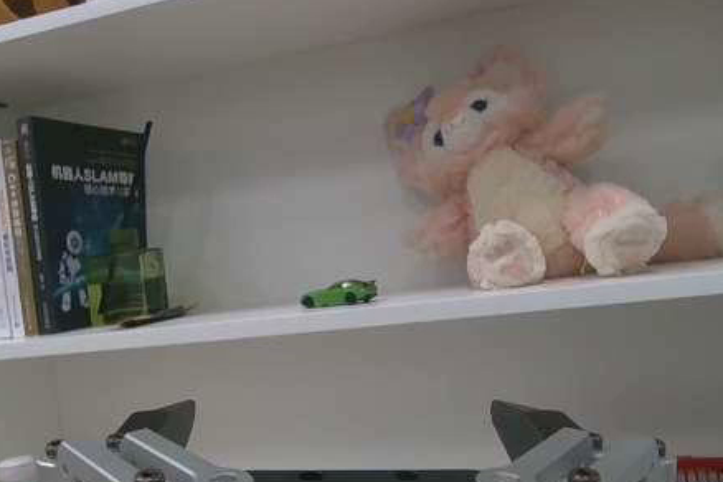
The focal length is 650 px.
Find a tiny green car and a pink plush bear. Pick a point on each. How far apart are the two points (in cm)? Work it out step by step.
Tiny green car: at (347, 292), depth ≈ 65.0 cm
Pink plush bear: at (479, 147), depth ≈ 69.6 cm
Difference in the image plane ≈ 21.2 cm
Depth difference = 69.6 − 65.0 = 4.6 cm
Total distance = √(difference in the image plane² + depth difference²) = √(21.2² + 4.6²) = 21.7 cm
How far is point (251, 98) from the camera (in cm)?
87.7
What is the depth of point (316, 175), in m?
0.85
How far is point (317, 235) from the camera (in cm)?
85.7
